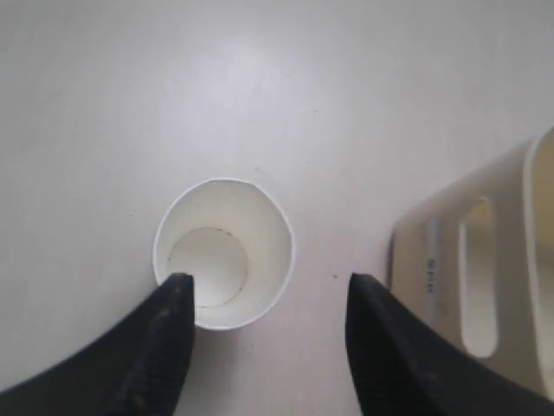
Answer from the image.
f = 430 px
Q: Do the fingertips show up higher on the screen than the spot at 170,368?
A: yes
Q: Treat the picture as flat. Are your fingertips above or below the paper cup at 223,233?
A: below
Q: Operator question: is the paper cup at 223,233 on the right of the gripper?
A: no
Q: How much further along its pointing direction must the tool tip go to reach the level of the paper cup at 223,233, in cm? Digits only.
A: 16.4
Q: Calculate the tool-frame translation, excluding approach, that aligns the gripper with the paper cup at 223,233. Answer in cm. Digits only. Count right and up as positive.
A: (-3.4, -5.9)
